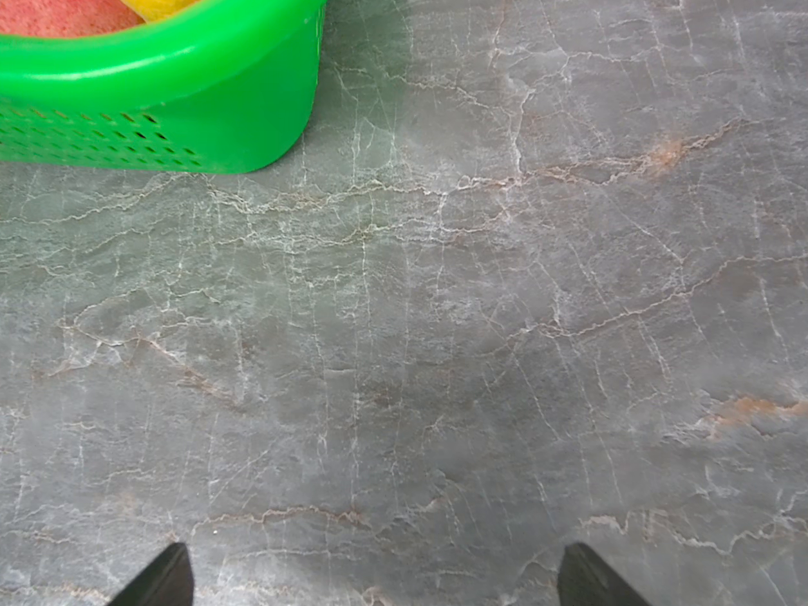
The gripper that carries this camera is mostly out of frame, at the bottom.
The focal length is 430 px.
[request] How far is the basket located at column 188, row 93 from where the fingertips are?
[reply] 110 mm
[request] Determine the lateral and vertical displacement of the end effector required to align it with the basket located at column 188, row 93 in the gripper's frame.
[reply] left 43 mm, up 88 mm
